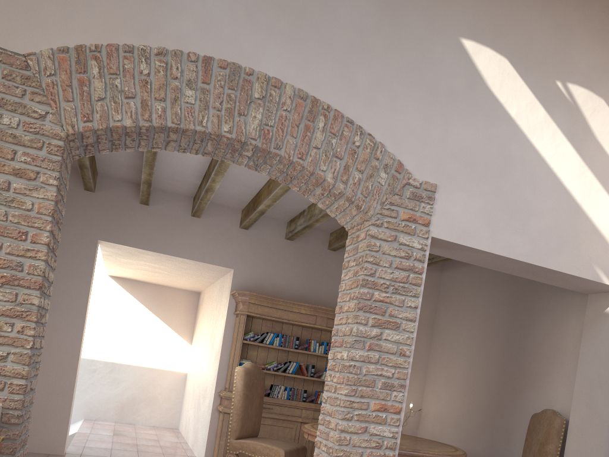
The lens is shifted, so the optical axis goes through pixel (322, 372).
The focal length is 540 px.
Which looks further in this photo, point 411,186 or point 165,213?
point 165,213

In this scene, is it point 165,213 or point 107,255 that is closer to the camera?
point 165,213

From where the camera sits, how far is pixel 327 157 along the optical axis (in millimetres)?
3289

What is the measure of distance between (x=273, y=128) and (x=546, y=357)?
3281 millimetres

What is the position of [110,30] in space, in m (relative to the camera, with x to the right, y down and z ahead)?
(-1.12, -1.81, 2.85)

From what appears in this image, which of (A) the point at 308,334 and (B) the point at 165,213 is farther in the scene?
(A) the point at 308,334

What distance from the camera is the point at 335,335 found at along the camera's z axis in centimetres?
372

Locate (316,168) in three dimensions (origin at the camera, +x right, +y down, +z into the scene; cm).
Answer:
(-4, -124, 328)

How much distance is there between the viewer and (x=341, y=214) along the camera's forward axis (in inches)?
143

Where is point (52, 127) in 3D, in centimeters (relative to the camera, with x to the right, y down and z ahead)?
(-139, -126, 277)

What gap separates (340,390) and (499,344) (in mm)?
2850

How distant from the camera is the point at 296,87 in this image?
10.5 ft

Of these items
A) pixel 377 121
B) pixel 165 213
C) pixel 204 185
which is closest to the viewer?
pixel 377 121

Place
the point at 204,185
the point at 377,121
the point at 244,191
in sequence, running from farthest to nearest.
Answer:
the point at 244,191
the point at 204,185
the point at 377,121

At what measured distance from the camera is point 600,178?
13.3 feet

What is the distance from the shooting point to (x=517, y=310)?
18.0ft

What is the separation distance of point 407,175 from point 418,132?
0.99ft

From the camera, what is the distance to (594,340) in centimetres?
443

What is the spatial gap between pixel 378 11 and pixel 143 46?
4.87ft

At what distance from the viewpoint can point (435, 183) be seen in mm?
3550

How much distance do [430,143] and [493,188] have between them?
1.83ft

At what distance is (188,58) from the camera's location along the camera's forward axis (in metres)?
2.98

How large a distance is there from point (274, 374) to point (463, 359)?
2196 millimetres
